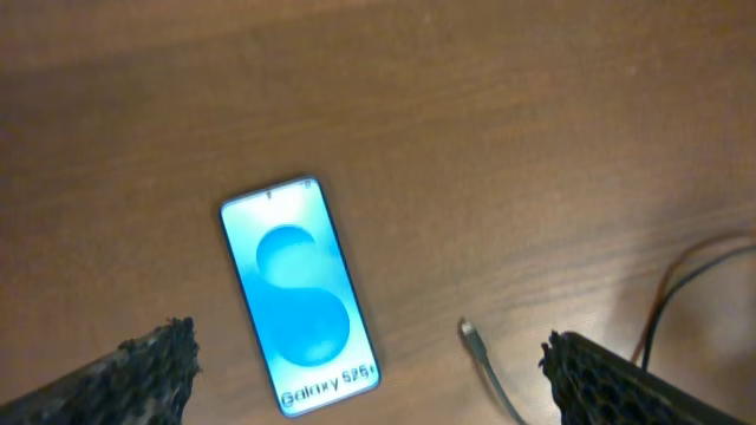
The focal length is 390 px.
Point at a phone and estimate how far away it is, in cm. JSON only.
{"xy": [302, 306], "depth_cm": 27.6}
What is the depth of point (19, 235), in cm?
26.6
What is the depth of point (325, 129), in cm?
29.8
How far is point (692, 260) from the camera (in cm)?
32.4
